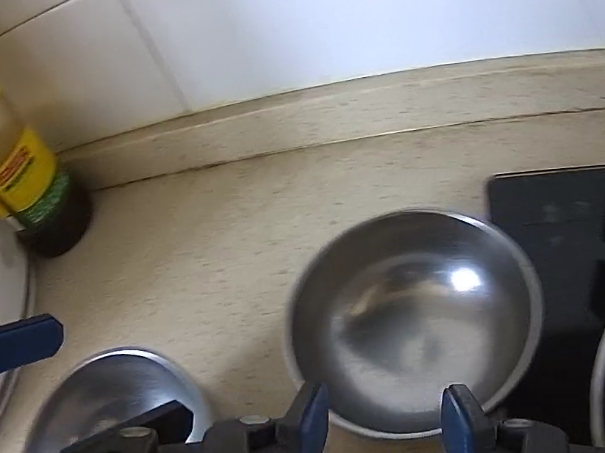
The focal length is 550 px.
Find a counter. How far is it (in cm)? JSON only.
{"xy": [202, 229], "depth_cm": 37.6}
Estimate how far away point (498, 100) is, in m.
0.357
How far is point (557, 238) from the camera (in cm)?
30.4
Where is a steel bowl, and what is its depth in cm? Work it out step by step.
Position in the image: (415, 321)
Edges: (286, 328), (542, 319)
Size in the image = sqrt((542 - 286)^2 + (328 - 319)^2) = 256 px
Physical size ≈ 11.4 cm
Distance = focal length * physical size / size in the image = 550 * 11.4 / 256 = 24.5 cm
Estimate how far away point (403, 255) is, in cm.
27.1
